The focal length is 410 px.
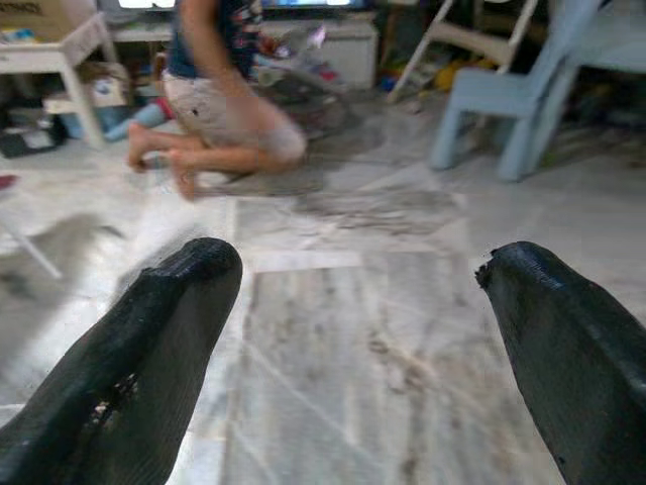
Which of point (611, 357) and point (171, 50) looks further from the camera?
point (171, 50)

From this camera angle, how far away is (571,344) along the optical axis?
0.229ft

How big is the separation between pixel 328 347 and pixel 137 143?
3.296 ft

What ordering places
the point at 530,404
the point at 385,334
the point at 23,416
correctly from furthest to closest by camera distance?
1. the point at 385,334
2. the point at 530,404
3. the point at 23,416

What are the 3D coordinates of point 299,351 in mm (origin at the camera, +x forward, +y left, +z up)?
(965, 55, -263)

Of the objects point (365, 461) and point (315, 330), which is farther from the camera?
point (315, 330)

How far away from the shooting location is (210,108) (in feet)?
3.769

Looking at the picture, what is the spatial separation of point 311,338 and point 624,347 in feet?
3.144

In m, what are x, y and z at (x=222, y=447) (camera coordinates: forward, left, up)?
(0.810, 0.198, -0.411)

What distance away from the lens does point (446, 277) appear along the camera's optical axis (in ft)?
3.740

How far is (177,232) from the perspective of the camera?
1277mm

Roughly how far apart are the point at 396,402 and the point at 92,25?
1783 millimetres

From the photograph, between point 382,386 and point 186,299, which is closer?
point 186,299

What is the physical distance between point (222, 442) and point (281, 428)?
11.8 cm

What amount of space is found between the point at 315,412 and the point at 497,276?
0.844 meters

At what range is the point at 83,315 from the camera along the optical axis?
3.413 ft

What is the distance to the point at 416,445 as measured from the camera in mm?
817

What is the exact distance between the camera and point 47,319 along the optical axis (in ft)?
3.390

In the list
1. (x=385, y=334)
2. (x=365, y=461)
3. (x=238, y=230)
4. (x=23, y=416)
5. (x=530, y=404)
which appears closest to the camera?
(x=23, y=416)

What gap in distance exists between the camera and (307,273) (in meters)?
1.147

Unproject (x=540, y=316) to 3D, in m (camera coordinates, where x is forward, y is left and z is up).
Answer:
(0.079, -0.042, -0.015)

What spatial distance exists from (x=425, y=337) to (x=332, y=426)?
0.310 meters

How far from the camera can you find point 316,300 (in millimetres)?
1077
